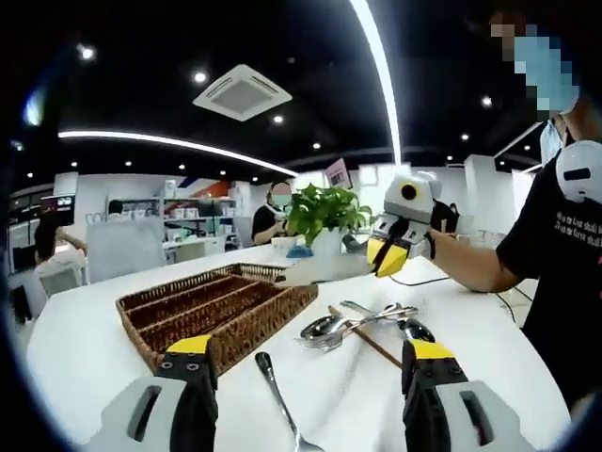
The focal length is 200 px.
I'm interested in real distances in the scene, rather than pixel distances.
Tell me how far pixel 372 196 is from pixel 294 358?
505.3 centimetres

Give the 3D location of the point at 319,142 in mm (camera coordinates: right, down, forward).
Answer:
(146, -2193, 3825)

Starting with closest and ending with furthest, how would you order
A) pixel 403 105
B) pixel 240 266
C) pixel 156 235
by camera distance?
pixel 240 266 < pixel 156 235 < pixel 403 105

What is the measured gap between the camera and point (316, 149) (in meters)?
4.18

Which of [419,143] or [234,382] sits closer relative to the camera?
[234,382]

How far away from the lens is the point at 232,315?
0.963 ft

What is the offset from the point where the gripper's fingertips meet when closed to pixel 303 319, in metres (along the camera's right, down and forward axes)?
(-0.012, 0.068, 0.180)

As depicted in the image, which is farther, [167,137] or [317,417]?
[167,137]

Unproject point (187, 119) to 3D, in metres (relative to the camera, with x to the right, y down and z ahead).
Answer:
(-1.881, -1.911, 2.098)

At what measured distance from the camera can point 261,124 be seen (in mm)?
2838

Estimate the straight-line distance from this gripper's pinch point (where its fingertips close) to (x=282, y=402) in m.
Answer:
0.09

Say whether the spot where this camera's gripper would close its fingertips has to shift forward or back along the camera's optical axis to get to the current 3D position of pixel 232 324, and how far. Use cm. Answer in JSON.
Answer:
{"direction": "forward", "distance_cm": 6.9}

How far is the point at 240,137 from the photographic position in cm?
312.9

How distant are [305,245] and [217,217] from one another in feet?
11.24

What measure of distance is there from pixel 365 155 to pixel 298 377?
499.7cm

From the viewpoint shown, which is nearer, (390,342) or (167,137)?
(390,342)

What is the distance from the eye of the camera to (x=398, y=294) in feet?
1.24

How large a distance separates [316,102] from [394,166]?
3071 mm

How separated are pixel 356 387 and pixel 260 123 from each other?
355.0 centimetres

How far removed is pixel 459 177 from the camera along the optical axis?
139.83 inches

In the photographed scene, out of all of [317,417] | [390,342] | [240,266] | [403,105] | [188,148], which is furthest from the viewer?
[188,148]

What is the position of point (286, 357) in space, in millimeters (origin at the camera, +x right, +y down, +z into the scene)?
(-31, 131, 208)

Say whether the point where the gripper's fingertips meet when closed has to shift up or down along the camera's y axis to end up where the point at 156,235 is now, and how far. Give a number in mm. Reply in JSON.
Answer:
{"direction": "up", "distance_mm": 102}

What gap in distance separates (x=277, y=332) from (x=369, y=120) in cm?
360.7

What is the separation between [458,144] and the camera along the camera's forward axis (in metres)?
2.98

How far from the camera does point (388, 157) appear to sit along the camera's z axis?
4417 mm

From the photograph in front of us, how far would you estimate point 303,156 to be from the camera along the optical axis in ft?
14.76
